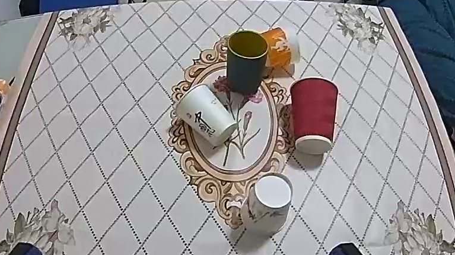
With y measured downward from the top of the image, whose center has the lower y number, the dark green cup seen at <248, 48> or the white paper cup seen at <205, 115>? the dark green cup
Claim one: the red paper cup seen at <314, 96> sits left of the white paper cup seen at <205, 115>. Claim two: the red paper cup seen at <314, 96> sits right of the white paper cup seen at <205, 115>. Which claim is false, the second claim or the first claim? the first claim
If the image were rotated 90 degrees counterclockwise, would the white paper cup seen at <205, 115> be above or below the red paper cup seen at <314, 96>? below
